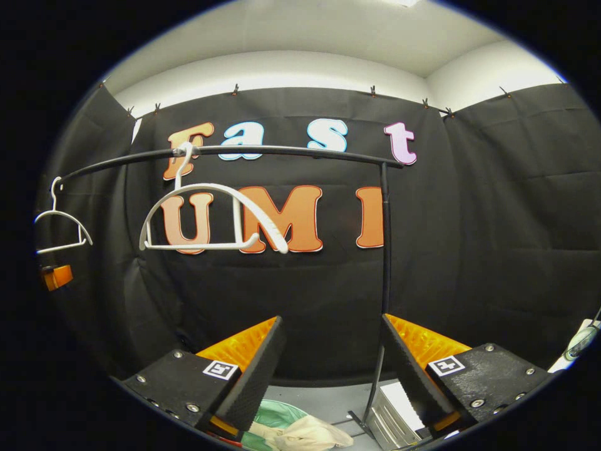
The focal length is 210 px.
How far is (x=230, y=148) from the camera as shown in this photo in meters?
0.32

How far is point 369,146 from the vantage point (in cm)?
88.4

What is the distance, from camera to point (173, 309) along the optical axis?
2.808 ft

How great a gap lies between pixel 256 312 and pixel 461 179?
4.712 feet

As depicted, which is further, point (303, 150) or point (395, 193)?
point (395, 193)

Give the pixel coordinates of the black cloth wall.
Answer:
(521, 207)

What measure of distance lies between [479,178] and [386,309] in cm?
106.4

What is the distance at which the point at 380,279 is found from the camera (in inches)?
33.92

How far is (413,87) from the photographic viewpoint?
99.0cm

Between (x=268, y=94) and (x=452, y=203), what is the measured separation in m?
1.27

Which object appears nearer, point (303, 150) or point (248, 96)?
point (303, 150)

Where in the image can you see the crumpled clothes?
[289, 432]

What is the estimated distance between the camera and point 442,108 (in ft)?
3.19

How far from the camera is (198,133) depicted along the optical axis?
865 millimetres

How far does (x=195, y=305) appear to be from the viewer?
86.7 centimetres

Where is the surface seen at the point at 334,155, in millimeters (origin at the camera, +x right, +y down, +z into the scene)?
(65, -161, 376)

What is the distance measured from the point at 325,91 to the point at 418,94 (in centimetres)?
75.6

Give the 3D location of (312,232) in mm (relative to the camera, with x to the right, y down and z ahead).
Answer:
(52, 32, 864)
